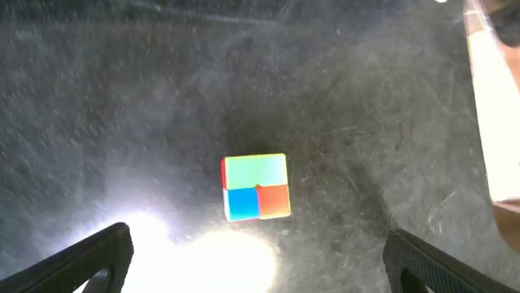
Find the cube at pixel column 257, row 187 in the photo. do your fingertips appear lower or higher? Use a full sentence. In the photo, the fingertips appear lower than the cube at pixel column 257, row 187.
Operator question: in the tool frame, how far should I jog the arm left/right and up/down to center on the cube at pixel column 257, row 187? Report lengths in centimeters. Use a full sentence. It's 0.3 cm left and 5.3 cm down in the gripper's frame.
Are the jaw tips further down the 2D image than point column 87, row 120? Yes.
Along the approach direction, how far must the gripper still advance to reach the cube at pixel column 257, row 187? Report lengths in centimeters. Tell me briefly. 9.8 cm.
